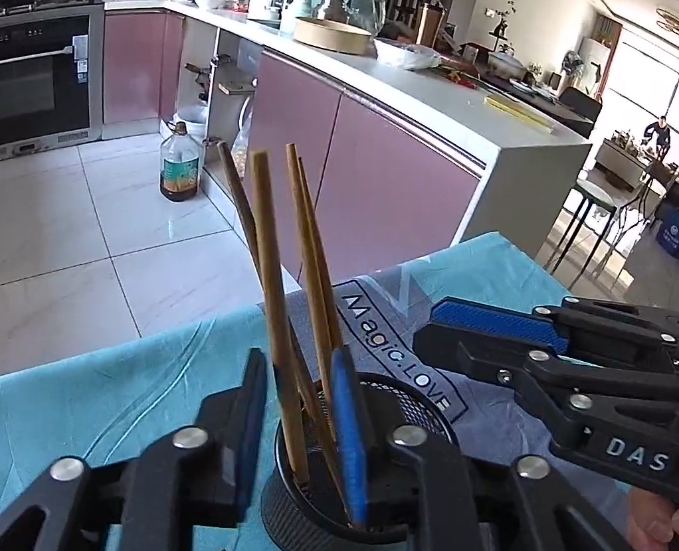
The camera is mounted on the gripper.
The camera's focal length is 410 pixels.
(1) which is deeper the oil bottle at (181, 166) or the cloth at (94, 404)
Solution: the oil bottle
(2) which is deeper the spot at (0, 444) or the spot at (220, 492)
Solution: the spot at (0, 444)
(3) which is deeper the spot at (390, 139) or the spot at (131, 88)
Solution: the spot at (131, 88)
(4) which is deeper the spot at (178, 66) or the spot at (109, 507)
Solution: the spot at (178, 66)
